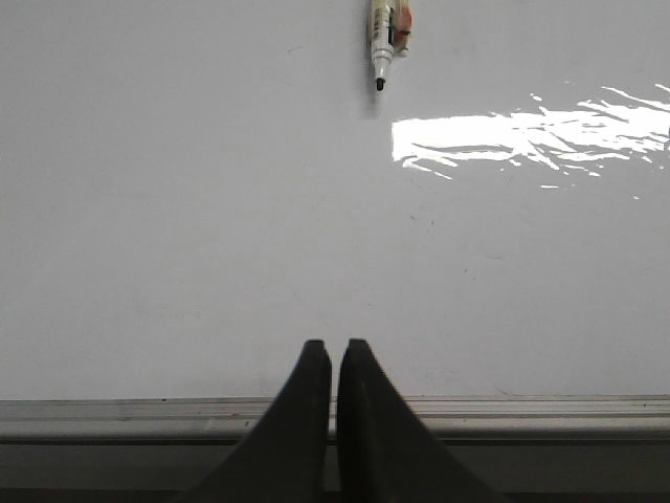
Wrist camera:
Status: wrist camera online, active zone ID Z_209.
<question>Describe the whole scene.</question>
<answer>A pale, glossy whiteboard-like surface fills most of the view, with a bright patch of reflected light towards the upper right. A white pen-like object with a dark tip is at the top, beside something reddish-brown and tan. Dark gripper fingers reach in from the bottom, in front of a metallic strip along the surface's edge.</answer>
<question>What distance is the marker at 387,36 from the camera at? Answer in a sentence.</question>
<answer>From where the picture was taken, the marker at 387,36 is about 0.335 m away.</answer>
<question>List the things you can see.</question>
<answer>A whiteboard with a metallic edge, a white marker with a dark tip, a reddish-brown and tan object beside it, and dark gripper fingers.</answer>
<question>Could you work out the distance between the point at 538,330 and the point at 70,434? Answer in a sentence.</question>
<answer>The point at 538,330 and the point at 70,434 sit about 0.266 m from each other.</answer>
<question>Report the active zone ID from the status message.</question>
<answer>Z_209</answer>
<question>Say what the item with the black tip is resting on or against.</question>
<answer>The whiteboard surface</answer>
